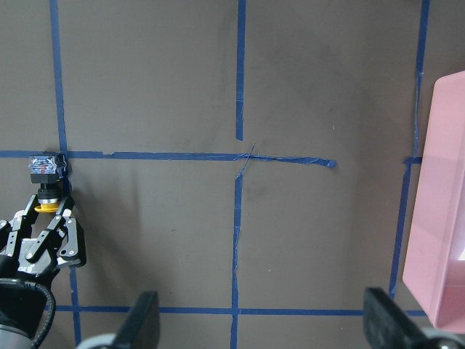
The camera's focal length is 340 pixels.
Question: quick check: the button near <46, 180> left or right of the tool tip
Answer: Left

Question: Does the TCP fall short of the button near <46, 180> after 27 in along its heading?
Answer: No

